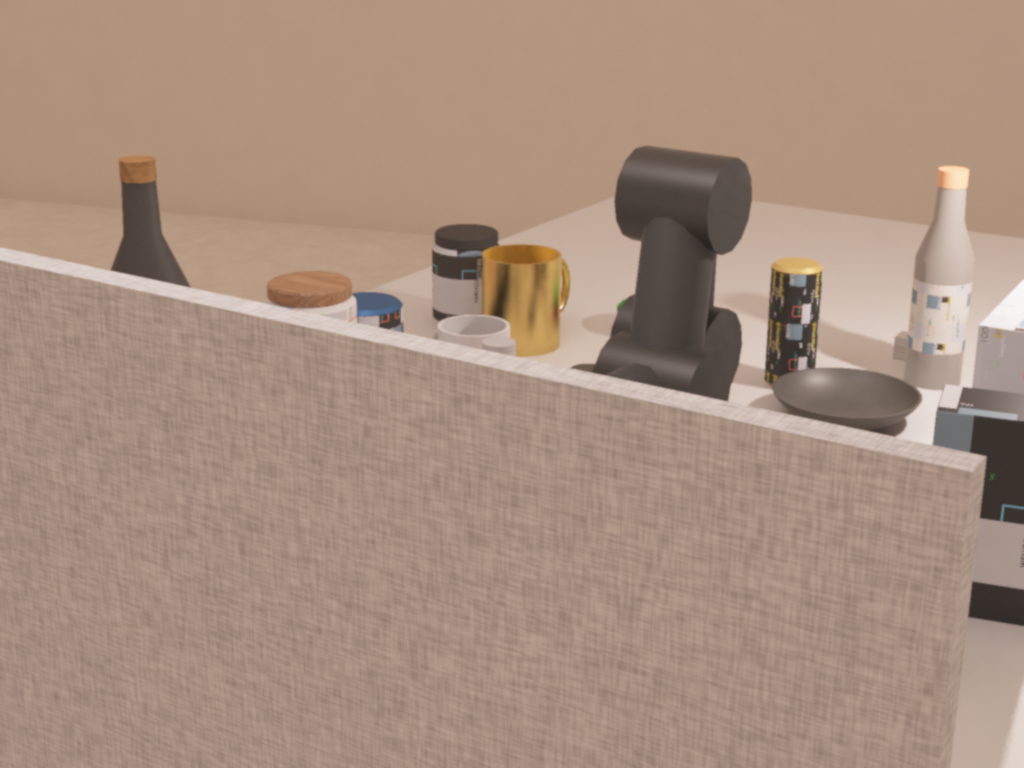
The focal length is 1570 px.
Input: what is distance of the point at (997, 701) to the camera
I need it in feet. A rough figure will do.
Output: 4
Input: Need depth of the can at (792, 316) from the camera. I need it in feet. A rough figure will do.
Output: 5
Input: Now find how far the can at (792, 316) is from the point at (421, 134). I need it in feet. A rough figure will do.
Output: 11
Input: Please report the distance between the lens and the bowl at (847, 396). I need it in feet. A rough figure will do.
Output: 5
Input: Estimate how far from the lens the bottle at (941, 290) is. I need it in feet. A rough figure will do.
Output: 5
